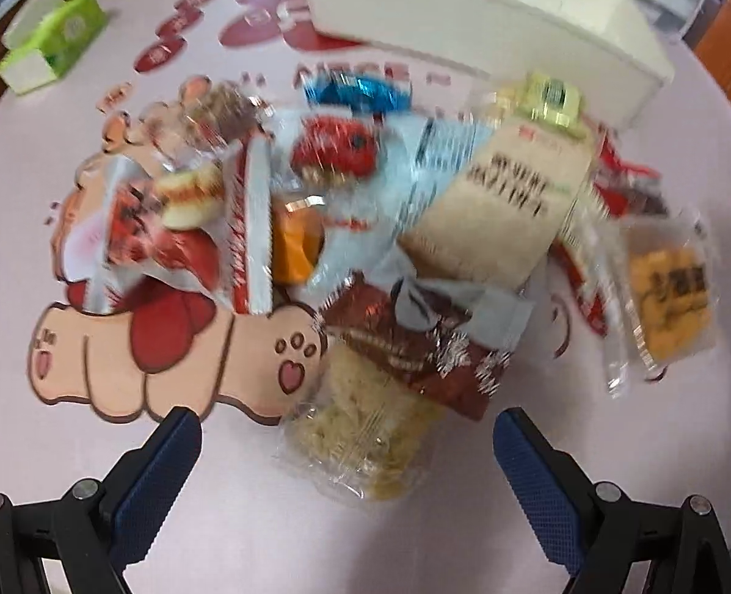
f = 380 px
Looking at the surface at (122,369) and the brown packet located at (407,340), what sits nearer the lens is the brown packet located at (407,340).
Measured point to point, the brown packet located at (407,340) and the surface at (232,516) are 12.7 centimeters apart.
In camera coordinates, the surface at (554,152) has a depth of 17.8 centimeters.
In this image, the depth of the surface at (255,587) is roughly 14.7 centimeters.
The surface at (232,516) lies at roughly 16.0 centimeters from the camera.
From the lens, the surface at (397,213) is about 18.9 centimeters away.
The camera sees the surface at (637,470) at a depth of 17.2 centimeters.
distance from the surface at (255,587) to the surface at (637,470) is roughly 23.5 centimeters
